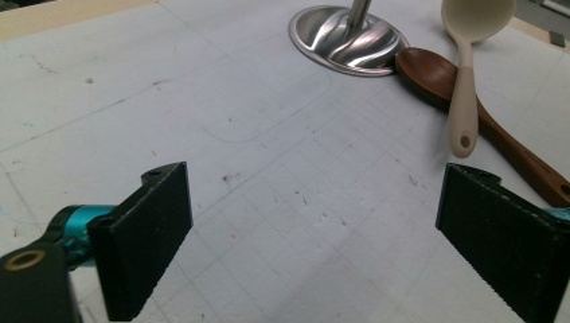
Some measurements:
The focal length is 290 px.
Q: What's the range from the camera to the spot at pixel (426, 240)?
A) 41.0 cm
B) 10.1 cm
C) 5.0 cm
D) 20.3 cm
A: D
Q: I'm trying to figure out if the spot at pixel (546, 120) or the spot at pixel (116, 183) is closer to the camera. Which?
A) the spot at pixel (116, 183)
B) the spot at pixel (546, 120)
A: A
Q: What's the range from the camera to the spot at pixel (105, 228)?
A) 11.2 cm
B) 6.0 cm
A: B
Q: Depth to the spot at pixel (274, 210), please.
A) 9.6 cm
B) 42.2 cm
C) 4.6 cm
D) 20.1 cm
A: D
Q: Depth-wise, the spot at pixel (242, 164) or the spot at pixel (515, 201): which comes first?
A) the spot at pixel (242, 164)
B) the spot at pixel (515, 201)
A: B
